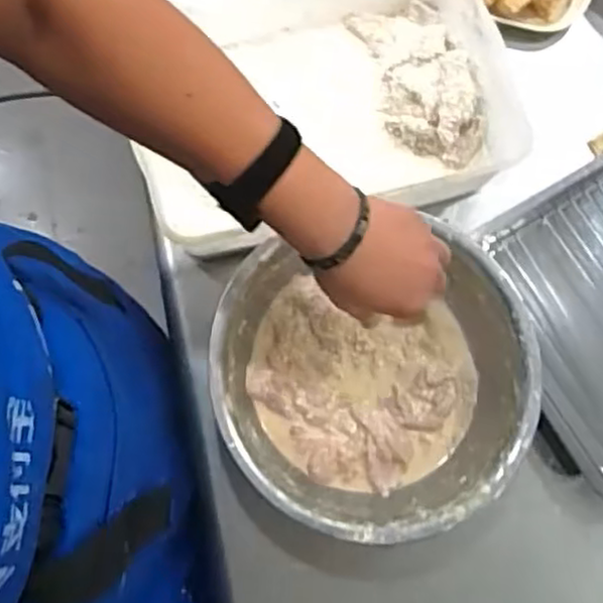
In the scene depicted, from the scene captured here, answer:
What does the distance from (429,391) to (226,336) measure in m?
0.206

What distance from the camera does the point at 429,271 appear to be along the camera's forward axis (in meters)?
0.533

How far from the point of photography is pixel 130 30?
38.2 centimetres

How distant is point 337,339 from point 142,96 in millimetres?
356

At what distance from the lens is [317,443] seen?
67.9 centimetres

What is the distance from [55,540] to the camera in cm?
39.9

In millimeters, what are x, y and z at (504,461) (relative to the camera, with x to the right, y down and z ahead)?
(168, 129, 615)

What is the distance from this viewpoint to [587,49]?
78.7 centimetres

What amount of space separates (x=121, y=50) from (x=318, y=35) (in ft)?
1.384

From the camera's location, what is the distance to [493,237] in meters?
0.724

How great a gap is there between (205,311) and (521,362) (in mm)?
300

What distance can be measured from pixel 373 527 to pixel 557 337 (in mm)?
279

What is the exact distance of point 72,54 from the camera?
0.387m

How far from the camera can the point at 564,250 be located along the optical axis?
734 millimetres

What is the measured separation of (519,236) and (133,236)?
828 millimetres

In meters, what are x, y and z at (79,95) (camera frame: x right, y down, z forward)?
(-0.137, -0.128, 0.419)

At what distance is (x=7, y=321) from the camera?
0.346 m

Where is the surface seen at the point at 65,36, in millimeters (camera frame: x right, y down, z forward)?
(-132, -149, 377)
